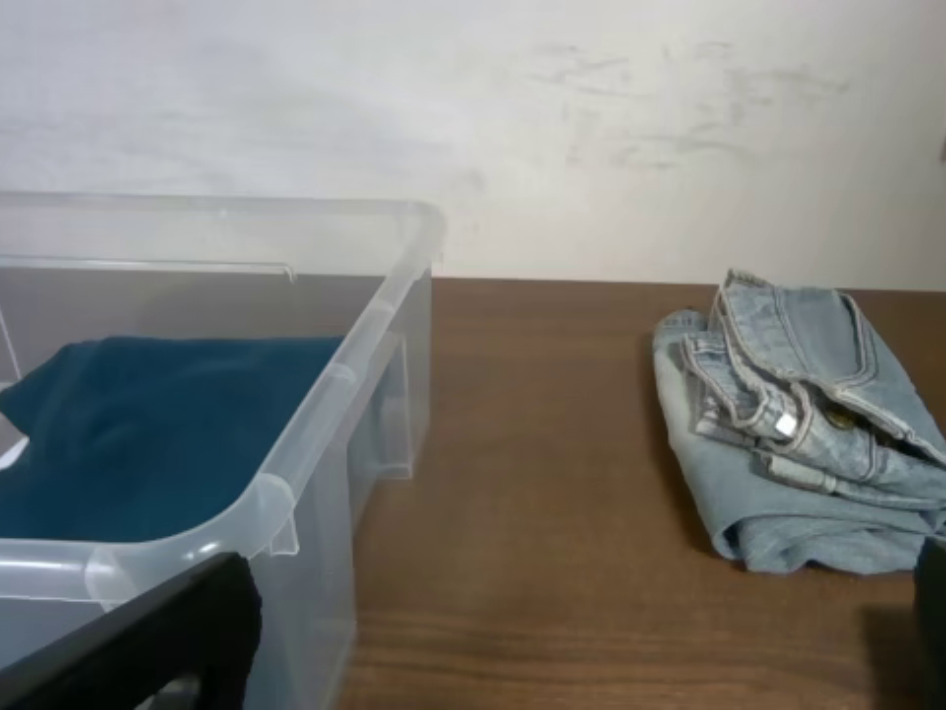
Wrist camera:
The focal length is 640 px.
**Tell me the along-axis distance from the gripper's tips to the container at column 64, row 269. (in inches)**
12.1 inches

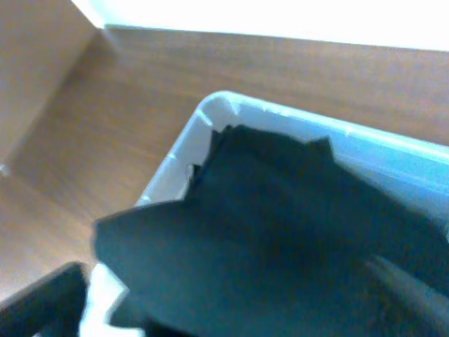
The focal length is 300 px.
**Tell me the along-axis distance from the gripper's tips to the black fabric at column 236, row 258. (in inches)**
3.4 inches

